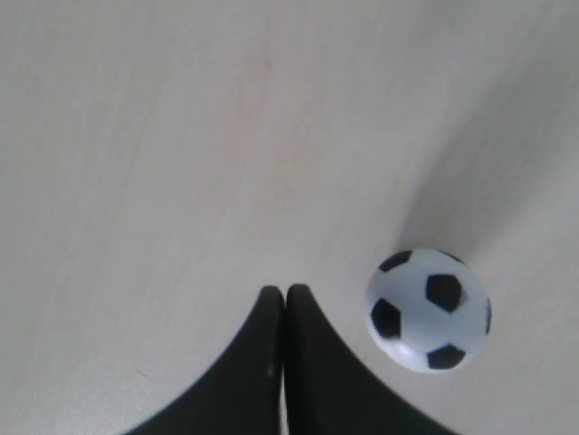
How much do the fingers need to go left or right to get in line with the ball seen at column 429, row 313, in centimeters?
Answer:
right by 3.7
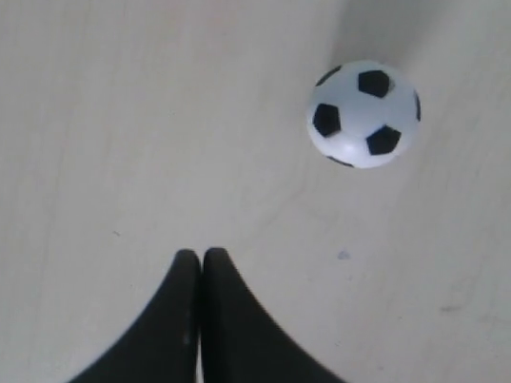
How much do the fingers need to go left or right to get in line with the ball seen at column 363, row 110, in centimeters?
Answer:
right by 4.8
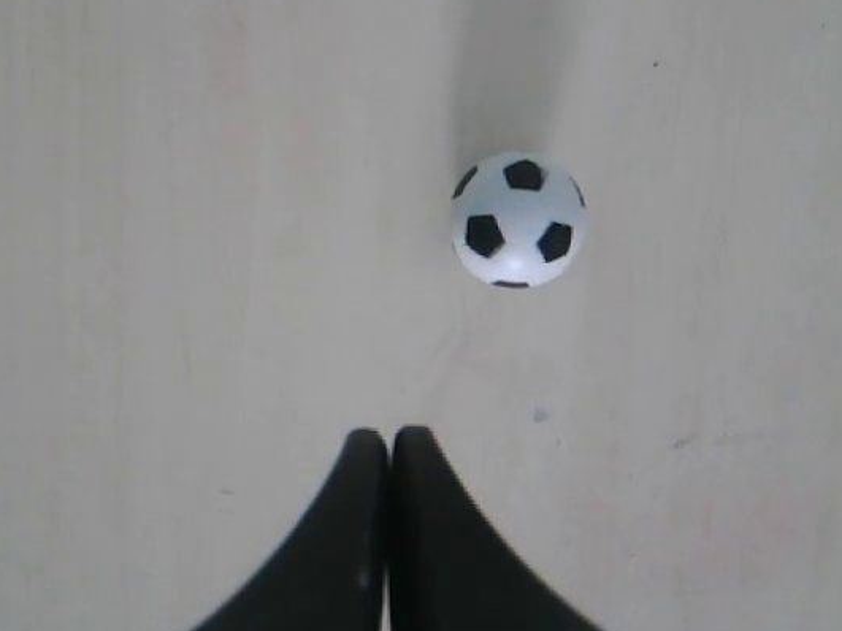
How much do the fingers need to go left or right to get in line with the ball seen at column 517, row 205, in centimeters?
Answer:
right by 3.1
